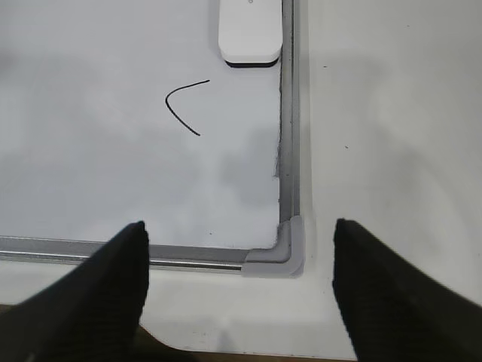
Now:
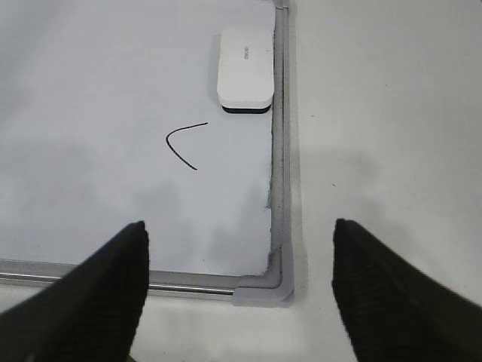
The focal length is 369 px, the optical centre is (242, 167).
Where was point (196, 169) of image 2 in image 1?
[199, 134]
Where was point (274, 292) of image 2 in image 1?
[283, 267]
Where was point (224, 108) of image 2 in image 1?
[227, 62]
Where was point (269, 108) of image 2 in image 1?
[277, 61]
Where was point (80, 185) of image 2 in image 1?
[79, 155]
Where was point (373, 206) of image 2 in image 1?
[387, 169]
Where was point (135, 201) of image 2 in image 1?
[137, 172]
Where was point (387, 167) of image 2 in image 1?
[404, 125]
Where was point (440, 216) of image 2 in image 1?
[457, 178]
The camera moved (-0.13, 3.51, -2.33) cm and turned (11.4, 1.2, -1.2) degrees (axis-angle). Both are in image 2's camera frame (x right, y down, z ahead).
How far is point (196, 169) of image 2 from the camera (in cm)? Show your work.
Match in image 1: (199, 134)
Lens distortion: small
Corrected for the turn = (199, 134) rotated by (-11.4, -1.2, 1.2) degrees = (191, 207)
Disparity in y = 207 - 169 = 38 px
Pixels from centre = 207 - 167 = 40 px
Depth = (focal length * move down - pixels from centre * move ahead) / disparity = (369 * 3.51 - 40 * (-2.33)) / 38 = (1295.19 - (-93.2)) / 38 = 1388.39 / 38 = 36.5 cm
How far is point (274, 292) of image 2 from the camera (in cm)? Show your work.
Match in image 1: (283, 267)
Lens distortion: small
Corrected for the turn = (283, 267) rotated by (-11.4, -1.2, 1.2) degrees = (275, 352)
Disparity in y = 352 - 292 = 60 px
Pixels from centre = 352 - 167 = 185 px
Depth = (focal length * move down - pixels from centre * move ahead) / disparity = (369 * 3.51 - 185 * (-2.33)) / 60 = (1295.19 - (-431.05)) / 60 = 1726.24 / 60 = 28.8 cm
